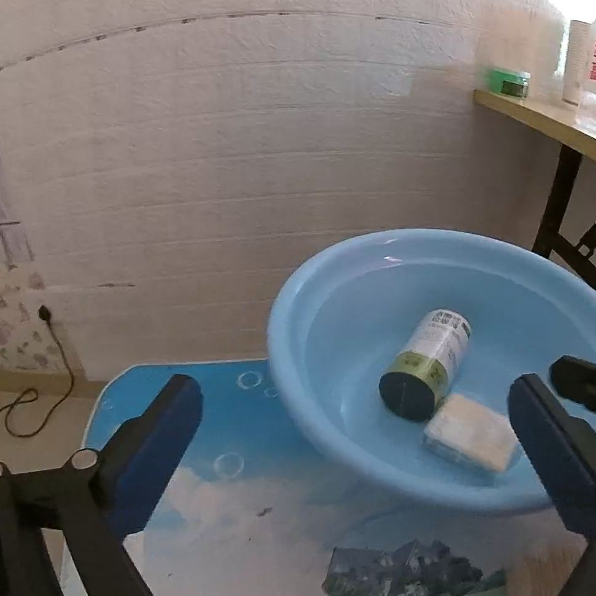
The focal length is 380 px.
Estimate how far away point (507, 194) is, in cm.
72.5
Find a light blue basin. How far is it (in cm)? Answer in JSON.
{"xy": [346, 311], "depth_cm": 29.8}
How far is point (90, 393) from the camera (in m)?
0.795
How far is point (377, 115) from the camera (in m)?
0.594
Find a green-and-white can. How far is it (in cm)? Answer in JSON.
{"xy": [418, 378], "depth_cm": 25.2}
